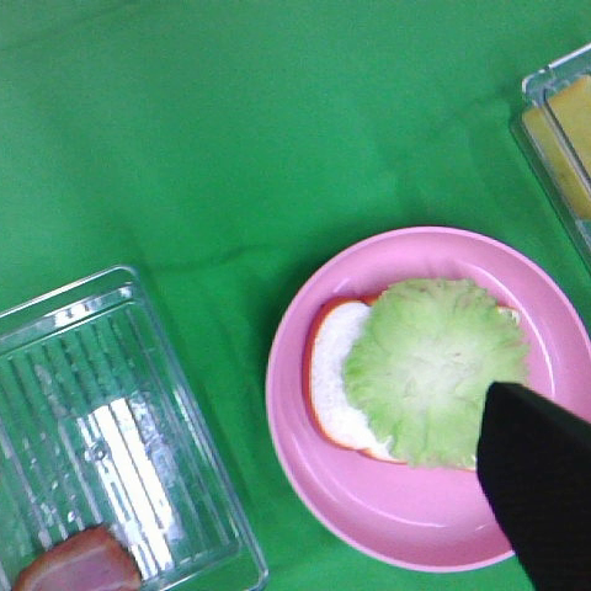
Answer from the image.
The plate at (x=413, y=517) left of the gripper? Nope.
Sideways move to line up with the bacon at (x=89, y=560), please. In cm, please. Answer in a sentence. The off-center distance of the bacon at (x=89, y=560) from the gripper centerline is 8.5 cm left.
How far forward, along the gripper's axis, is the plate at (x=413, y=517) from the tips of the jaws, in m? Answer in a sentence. Along the tool axis, the plate at (x=413, y=517) sits beyond the tool tip by 0.199 m.
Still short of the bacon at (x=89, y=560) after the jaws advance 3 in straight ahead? Yep.
